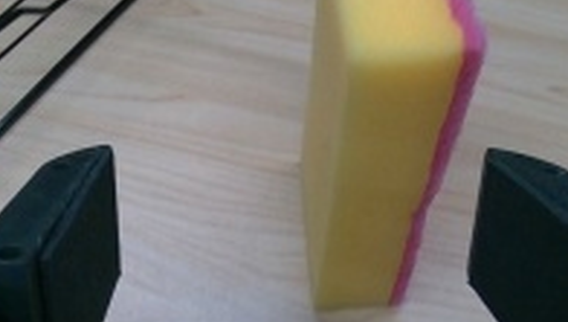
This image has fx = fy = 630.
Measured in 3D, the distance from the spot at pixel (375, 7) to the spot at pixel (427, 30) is 1.4 cm.
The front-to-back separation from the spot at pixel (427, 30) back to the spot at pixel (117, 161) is 12.1 cm.
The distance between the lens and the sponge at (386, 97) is 14.0 cm.
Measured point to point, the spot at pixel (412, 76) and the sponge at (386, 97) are 0.7 cm apart.
